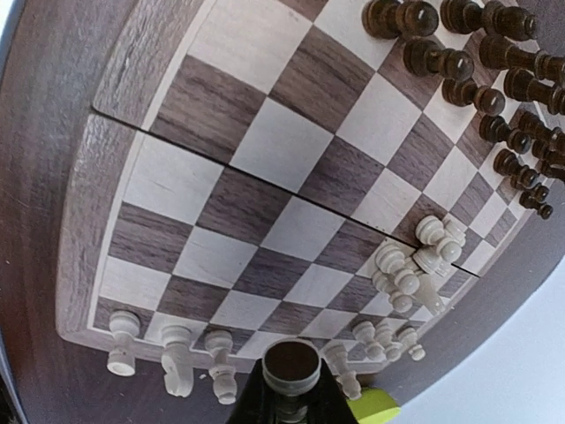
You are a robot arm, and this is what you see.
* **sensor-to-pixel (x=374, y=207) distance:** 5.4 inches
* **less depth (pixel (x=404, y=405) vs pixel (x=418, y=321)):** pixel (x=418, y=321)
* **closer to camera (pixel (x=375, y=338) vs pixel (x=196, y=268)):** pixel (x=196, y=268)
